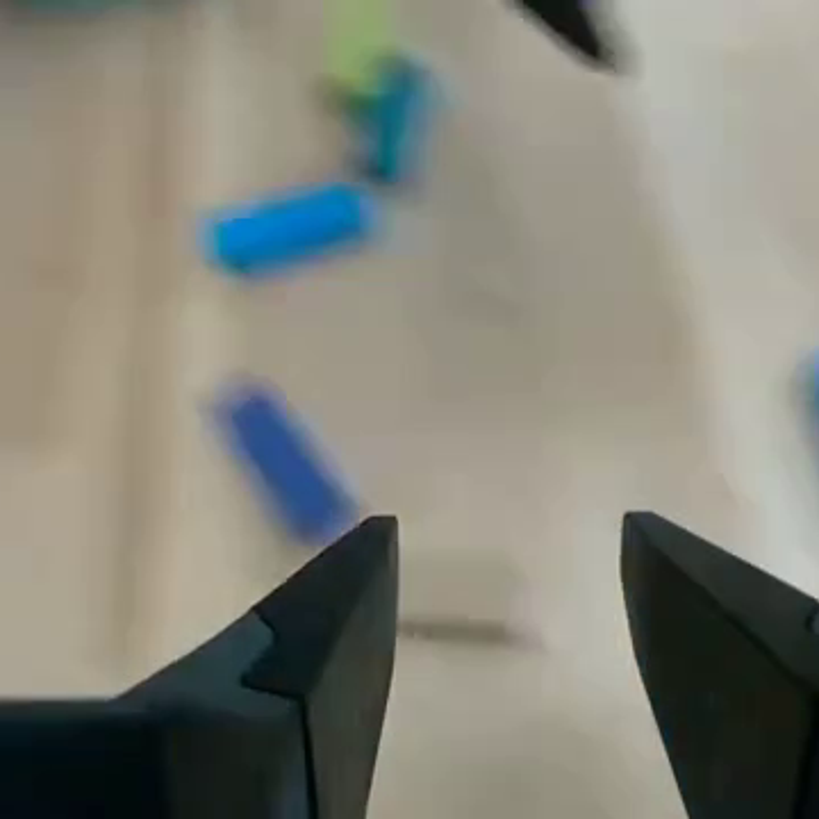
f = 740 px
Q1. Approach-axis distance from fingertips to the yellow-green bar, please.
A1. 349 mm

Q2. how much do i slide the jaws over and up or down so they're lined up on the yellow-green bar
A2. Left 53 mm; up 107 mm

